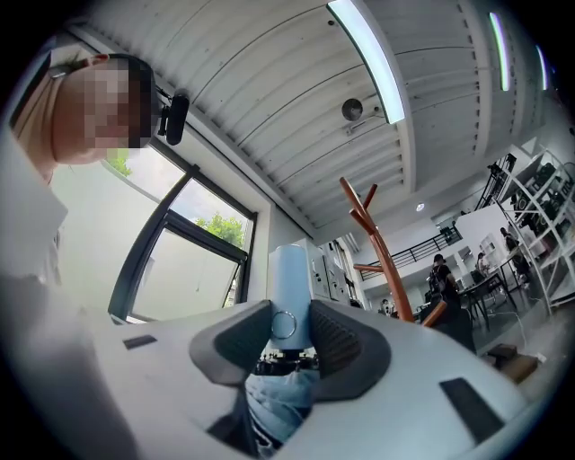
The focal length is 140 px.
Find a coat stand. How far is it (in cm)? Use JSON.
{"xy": [382, 252], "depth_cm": 31.8}
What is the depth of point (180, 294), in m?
0.920
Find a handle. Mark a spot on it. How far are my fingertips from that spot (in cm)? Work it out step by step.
Where the fingertips would meet: pixel (282, 297), depth: about 10.7 cm
Handle: pixel (290, 292), depth: about 10.5 cm
Ahead = object depth - fingertip depth = 10.5 - 10.7 = -0.2 cm
Right of the fingertips: about 0.7 cm
Down from the fingertips: about -0.6 cm
Total distance = sqrt(ahead^2 + right^2 + down^2) = sqrt((-0.2)^2 + 0.7^2 + (-0.6)^2) = 0.9 cm
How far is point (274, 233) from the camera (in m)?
1.558
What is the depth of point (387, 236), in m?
5.537
